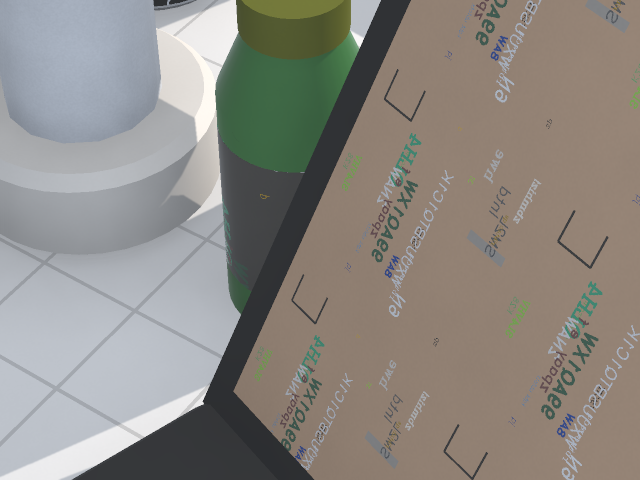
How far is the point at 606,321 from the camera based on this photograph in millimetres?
331

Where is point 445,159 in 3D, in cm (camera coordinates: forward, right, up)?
(36.0, 3.0, 1.9)

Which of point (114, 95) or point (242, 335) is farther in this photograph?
point (114, 95)

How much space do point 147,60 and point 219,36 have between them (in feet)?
0.33

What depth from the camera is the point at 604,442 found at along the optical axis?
333mm

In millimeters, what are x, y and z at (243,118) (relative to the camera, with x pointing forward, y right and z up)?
(404, -20, 32)

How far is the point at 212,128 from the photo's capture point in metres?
0.48

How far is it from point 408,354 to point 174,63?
164mm

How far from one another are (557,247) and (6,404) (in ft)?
0.60

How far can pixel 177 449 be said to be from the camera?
414mm

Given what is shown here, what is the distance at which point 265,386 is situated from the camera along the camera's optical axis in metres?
0.41

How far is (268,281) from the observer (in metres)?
0.41

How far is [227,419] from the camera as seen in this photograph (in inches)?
16.55

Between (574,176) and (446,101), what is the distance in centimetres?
4.0

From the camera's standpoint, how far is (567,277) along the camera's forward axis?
1.107ft

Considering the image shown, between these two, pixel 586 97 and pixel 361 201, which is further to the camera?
pixel 361 201

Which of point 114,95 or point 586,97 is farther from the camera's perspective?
point 114,95

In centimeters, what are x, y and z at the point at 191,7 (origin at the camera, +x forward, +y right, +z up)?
(57.2, -4.8, 8.8)

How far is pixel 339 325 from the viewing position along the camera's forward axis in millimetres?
388

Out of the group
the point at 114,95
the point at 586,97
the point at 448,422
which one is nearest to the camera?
the point at 586,97

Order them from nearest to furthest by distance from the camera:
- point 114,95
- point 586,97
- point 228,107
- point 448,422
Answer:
point 586,97 → point 448,422 → point 228,107 → point 114,95

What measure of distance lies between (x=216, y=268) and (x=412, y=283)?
0.399 ft
